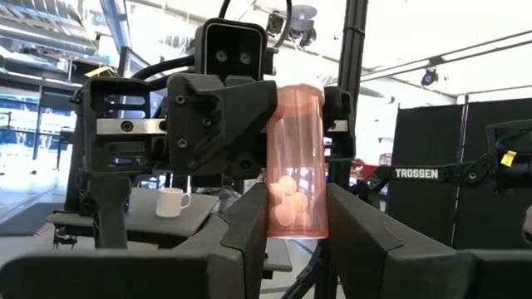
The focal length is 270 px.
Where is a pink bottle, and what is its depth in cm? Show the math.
Pixel: (294, 129)
Endpoints: (266, 162), (324, 161)
Size in the image = √((324 - 266)² + (162 - 161)²) = 58 px
Physical size ≈ 2.2 cm
Depth = focal length × physical size / size in the image = 270 × 2.2 / 58 = 10.2 cm
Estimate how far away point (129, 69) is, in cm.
78.4
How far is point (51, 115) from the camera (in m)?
3.976
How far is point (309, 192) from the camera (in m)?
0.096
